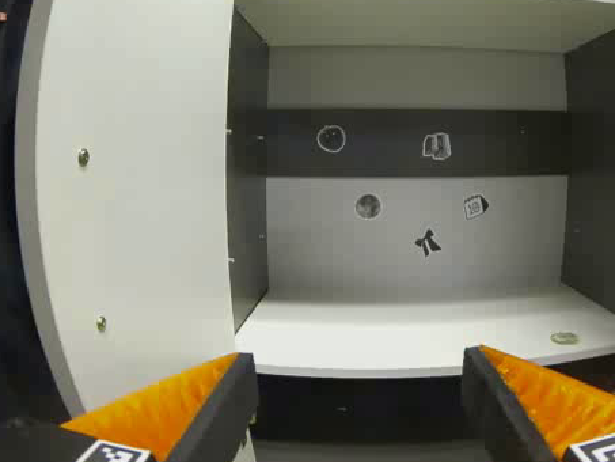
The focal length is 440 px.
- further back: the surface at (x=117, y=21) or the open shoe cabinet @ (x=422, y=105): The open shoe cabinet @ (x=422, y=105)
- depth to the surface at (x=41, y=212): 16.4 centimeters
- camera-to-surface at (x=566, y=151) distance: 62.2 centimeters
